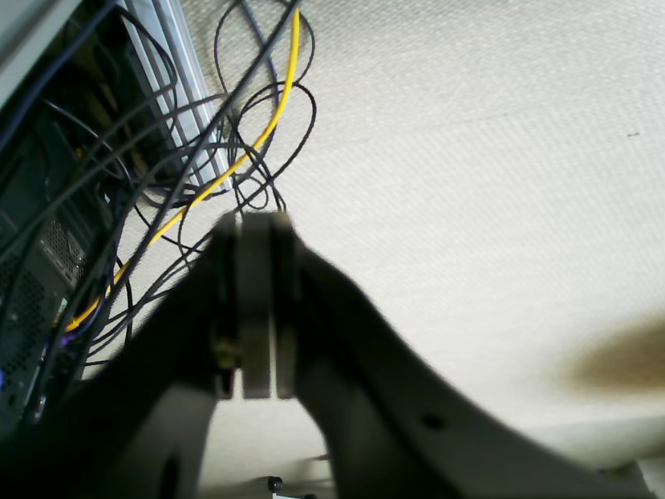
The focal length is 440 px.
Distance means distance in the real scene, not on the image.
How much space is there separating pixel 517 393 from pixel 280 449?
699 mm

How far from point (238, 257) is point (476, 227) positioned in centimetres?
77.4

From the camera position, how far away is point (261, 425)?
3.987 feet

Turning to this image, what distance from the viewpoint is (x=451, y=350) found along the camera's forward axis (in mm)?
1080

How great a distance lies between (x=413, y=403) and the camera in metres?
0.062

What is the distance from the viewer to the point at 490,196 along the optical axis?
2.548ft

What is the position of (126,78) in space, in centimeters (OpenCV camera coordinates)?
(-25.0, -20.8, 51.0)

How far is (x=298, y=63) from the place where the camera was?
0.588m

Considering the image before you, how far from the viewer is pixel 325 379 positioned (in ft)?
0.283

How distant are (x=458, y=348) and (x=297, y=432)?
1.722ft

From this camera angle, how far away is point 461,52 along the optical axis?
24.06 inches

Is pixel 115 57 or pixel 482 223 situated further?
pixel 482 223

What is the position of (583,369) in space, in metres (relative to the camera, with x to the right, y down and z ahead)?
(0.626, 0.306, 1.204)

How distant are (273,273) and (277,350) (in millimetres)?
17

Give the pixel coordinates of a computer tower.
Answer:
[25, 257]

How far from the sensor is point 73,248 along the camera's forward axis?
19.26 inches

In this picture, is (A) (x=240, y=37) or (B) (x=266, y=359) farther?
(A) (x=240, y=37)
